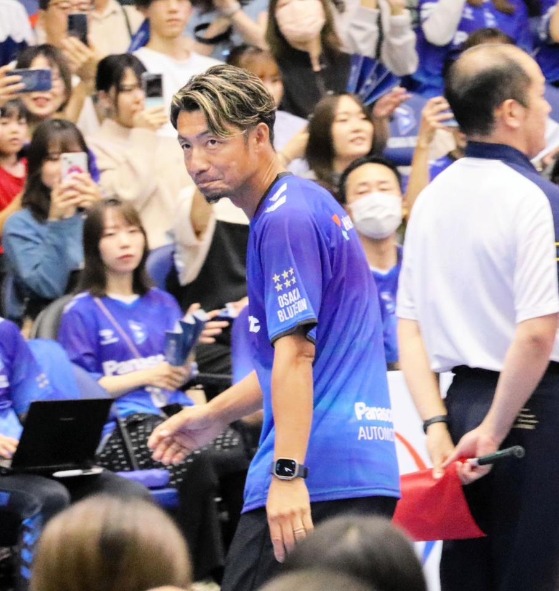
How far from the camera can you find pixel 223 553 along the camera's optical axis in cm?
1191

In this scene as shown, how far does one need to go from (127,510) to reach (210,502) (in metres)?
7.37

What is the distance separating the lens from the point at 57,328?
41.3ft

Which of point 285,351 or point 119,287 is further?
point 119,287

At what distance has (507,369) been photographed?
7.38 m

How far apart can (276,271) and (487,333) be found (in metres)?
1.51

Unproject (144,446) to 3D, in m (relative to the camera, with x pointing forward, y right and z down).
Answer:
(12.02, -0.63, 0.71)

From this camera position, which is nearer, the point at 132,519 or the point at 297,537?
the point at 132,519

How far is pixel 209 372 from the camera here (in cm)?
1321

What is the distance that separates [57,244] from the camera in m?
13.4

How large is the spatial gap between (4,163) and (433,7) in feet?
15.1

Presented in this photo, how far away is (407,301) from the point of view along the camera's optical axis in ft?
27.7

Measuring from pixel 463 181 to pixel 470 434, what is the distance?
0.85 metres

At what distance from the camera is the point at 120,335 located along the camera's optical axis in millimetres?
12422

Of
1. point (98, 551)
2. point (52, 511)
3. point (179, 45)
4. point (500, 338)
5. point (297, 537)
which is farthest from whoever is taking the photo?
point (179, 45)

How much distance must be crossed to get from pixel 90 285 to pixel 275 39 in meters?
4.09

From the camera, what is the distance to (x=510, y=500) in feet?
25.1

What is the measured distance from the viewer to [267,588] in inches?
137

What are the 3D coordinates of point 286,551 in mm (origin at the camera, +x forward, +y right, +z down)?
(6238, 17, 622)

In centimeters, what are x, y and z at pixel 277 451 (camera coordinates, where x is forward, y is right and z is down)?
(631, -1, 38)

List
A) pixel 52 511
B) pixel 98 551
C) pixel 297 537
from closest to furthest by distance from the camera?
pixel 98 551 → pixel 297 537 → pixel 52 511

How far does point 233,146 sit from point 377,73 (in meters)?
10.3

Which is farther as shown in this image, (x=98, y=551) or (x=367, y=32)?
(x=367, y=32)
